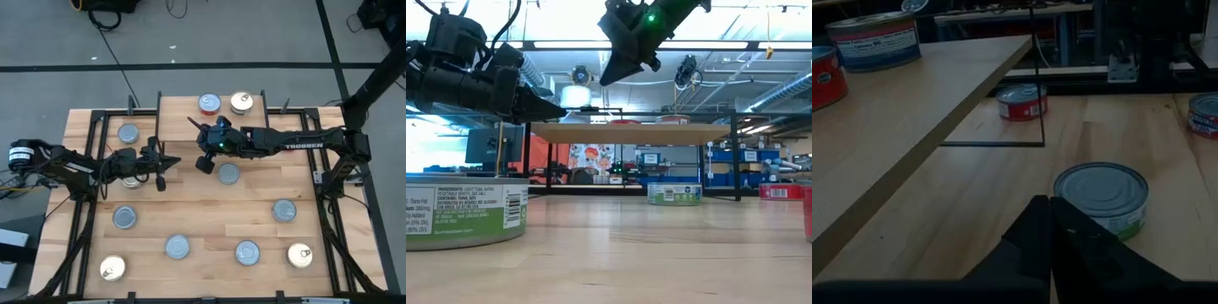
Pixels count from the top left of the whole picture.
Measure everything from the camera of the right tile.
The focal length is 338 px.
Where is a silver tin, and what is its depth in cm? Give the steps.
Location: (1102, 196)
Edge pixels: (1072, 167), (1144, 217)
Size in the image = sqrt((1144 - 1072)^2 + (217 - 167)^2) = 88 px
Actual size: about 8.3 cm
Depth = focal length * actual size / size in the image = 338 * 8.3 / 88 = 31.9 cm
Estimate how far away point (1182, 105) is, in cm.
52.0
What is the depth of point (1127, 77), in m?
0.603
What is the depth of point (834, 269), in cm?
29.5
